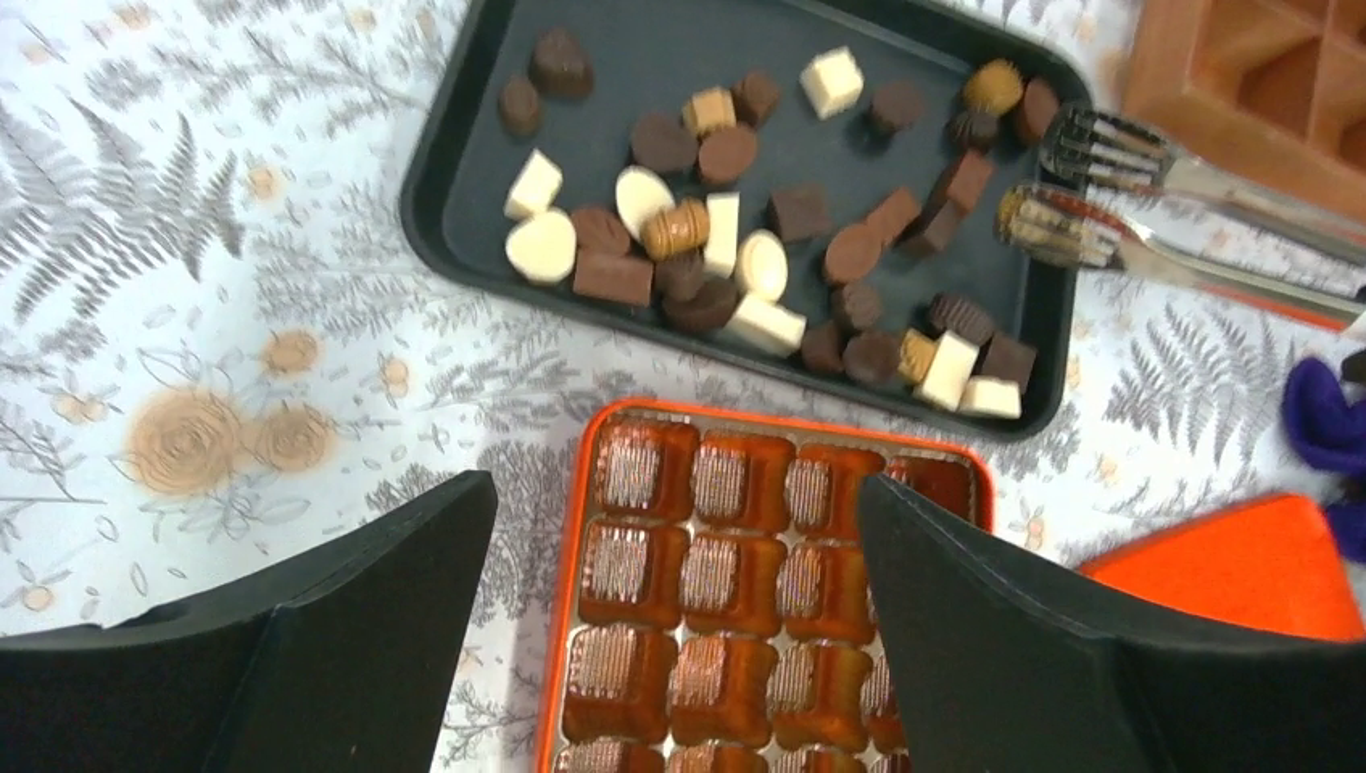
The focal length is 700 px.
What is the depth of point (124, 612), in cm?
27.7
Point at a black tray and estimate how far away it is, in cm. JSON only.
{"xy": [670, 47], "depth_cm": 37.0}
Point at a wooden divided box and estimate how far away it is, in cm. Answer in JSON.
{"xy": [1244, 65], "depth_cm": 44.9}
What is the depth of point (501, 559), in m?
0.311
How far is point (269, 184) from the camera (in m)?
0.315
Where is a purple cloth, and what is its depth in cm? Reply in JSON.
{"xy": [1324, 422], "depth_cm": 41.2}
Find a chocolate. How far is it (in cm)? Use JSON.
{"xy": [661, 140], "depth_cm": 34.2}
